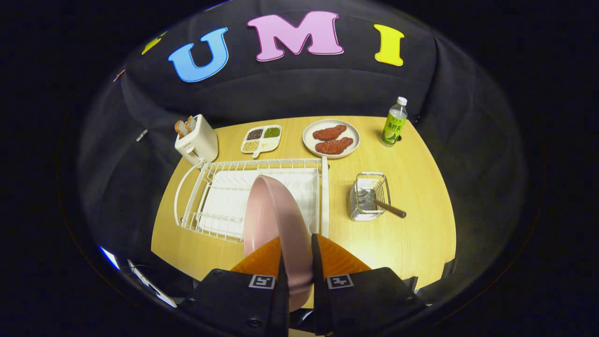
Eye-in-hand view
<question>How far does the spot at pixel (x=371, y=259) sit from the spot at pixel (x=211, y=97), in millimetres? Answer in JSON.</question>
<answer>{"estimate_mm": 944}</answer>
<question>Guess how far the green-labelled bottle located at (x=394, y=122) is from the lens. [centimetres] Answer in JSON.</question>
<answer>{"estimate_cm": 40.2}</answer>
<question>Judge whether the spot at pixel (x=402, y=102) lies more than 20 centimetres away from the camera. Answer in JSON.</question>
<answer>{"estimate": true}</answer>
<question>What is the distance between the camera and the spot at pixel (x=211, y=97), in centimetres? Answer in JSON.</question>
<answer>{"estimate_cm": 55.4}</answer>
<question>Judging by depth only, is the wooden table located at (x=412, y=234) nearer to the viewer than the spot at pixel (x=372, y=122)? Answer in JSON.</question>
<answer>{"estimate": true}</answer>
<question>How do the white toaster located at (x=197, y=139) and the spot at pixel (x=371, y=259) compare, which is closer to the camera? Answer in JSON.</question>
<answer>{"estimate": "spot at pixel (x=371, y=259)"}</answer>
